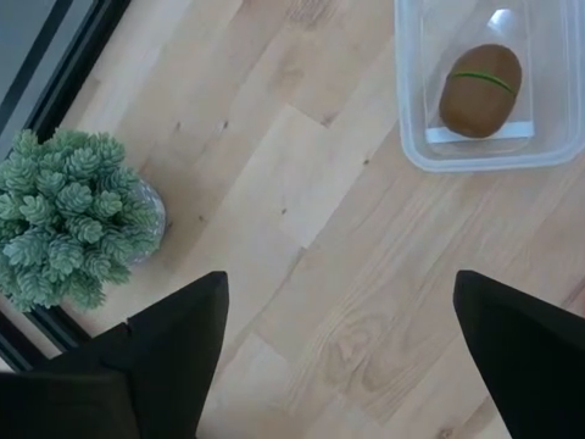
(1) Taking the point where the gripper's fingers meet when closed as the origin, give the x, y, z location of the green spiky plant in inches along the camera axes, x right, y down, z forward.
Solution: (-7.5, -0.9, 6.7)
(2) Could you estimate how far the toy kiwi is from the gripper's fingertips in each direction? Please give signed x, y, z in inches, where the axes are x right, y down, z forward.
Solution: (4.3, -4.3, 6.4)
